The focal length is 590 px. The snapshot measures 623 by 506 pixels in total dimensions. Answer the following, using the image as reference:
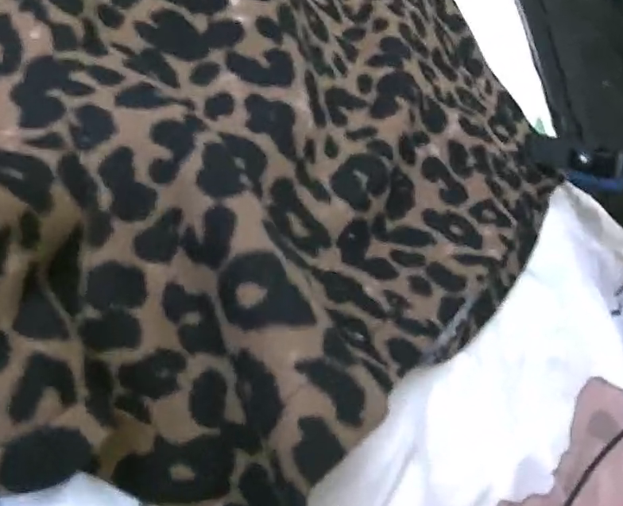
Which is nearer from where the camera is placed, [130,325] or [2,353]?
[2,353]

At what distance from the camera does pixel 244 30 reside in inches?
9.68

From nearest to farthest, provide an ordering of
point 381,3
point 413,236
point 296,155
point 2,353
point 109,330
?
point 2,353
point 109,330
point 296,155
point 413,236
point 381,3

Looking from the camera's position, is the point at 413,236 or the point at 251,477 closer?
the point at 251,477

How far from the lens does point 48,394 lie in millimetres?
134

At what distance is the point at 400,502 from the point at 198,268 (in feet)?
0.486

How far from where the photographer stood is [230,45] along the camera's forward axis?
0.240 meters

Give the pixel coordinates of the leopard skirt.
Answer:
[32,168]

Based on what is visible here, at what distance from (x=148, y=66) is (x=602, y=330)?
1.154 ft

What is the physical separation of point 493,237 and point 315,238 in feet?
0.416

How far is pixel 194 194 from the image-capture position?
0.195m

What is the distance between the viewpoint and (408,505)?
0.835 feet

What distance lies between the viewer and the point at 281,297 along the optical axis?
193mm

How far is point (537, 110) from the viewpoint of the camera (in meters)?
0.392

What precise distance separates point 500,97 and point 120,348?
0.299 meters

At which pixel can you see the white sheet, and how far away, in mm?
(476, 414), 294 mm

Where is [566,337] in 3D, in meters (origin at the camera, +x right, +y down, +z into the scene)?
(0.172, 0.048, 0.363)

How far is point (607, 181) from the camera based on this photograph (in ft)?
1.021

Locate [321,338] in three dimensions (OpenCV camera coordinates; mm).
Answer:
(3, 29, 196)
